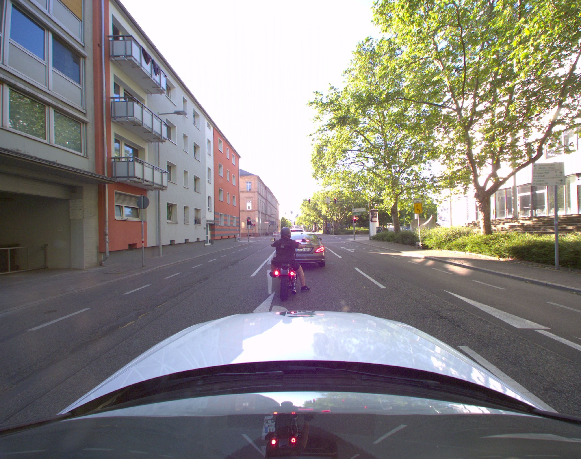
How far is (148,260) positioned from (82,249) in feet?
9.74

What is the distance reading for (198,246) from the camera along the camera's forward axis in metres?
19.0

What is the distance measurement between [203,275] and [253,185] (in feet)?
140

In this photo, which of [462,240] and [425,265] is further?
[462,240]

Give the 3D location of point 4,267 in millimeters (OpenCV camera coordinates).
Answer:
(-11344, 1511, 8499)

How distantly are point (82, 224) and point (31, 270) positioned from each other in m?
2.51

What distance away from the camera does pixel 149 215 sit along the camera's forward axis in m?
12.6

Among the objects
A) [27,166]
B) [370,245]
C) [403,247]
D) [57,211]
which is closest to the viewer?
[27,166]

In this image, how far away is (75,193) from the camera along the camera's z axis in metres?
9.02

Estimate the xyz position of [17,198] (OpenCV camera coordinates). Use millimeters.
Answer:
(-11579, -1209, 9087)

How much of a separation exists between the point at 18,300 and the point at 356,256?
1214 cm

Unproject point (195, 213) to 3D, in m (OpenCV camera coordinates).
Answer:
(-8.55, -1.22, 18.81)

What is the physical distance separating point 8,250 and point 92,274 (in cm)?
390

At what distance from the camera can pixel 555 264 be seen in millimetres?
7224

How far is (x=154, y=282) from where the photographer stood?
274 inches

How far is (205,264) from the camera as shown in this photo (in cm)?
1031

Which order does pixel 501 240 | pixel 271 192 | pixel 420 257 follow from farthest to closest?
pixel 271 192
pixel 420 257
pixel 501 240

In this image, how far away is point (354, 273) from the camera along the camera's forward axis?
748 cm

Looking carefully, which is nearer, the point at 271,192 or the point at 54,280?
the point at 54,280

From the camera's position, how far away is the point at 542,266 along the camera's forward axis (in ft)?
24.8

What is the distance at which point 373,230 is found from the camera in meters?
31.9

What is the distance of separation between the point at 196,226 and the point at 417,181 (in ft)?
72.3

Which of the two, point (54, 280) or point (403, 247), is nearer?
point (54, 280)
